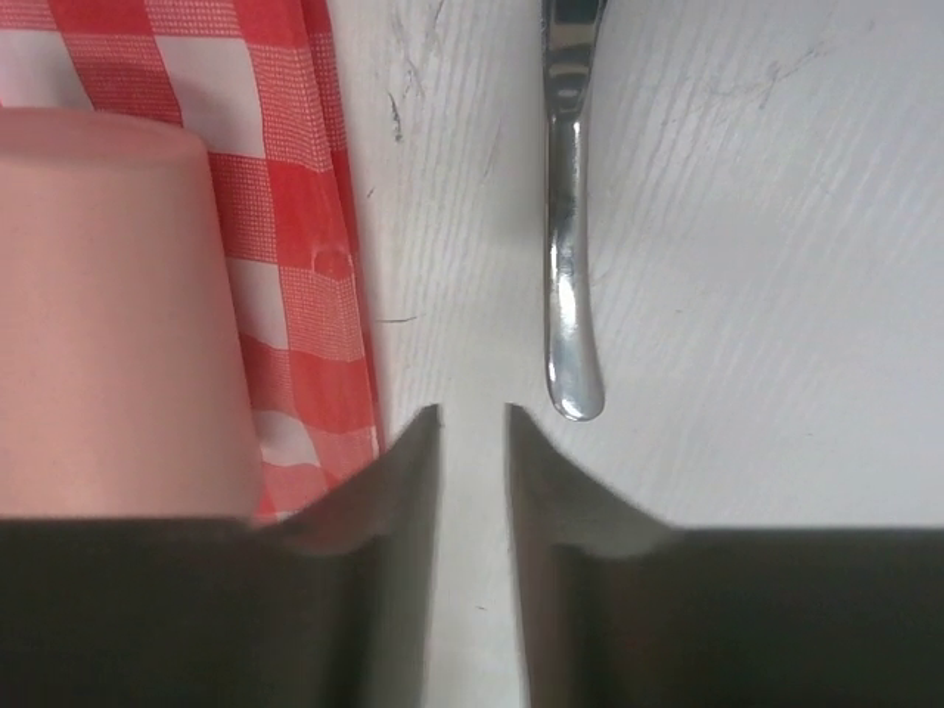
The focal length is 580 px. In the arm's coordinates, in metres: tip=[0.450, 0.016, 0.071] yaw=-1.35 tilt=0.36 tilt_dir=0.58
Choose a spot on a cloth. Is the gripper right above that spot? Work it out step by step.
Cloth: at (241, 73)
Spot straight below the gripper: (492, 325)
Offset right in the image ≈ -0.069 m
Offset up in the image ≈ 0.079 m
Image right, in the arm's axes = (cos(yaw), sin(yaw)) = (cos(-1.35), sin(-1.35)) = (0.219, -0.976)
Image up, in the arm's axes = (-sin(yaw), cos(yaw)) = (0.976, 0.219)
Move = offset right × image right + offset up × image up = -0.069 × (0.219, -0.976) + 0.079 × (0.976, 0.219) = (0.062, 0.085) m
New position = tip + move = (0.450, 0.016) + (0.062, 0.085) = (0.512, 0.101) m
Length of the move = √(0.062² + 0.085²) = 0.105 m
Lined up (within 0.02 m)? 0.105 ≥ 0.02, so no
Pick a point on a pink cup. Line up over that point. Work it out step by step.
Pink cup: at (126, 419)
Spot straight below the gripper: (492, 325)
Offset right in the image ≈ -0.094 m
Offset up in the image ≈ -0.002 m
Image right, in the arm's axes = (cos(yaw), sin(yaw)) = (cos(-1.35), sin(-1.35)) = (0.219, -0.976)
Image up, in the arm's axes = (-sin(yaw), cos(yaw)) = (0.976, 0.219)
Move = offset right × image right + offset up × image up = -0.094 × (0.219, -0.976) + (-0.002) × (0.976, 0.219) = (-0.023, 0.091) m
New position = tip + move = (0.450, 0.016) + (-0.023, 0.091) = (0.427, 0.107) m
Length of the move = √((-0.023)² + 0.091²) = 0.094 m
Already lined up (within 0.02 m)? 0.094 ≥ 0.02, so no
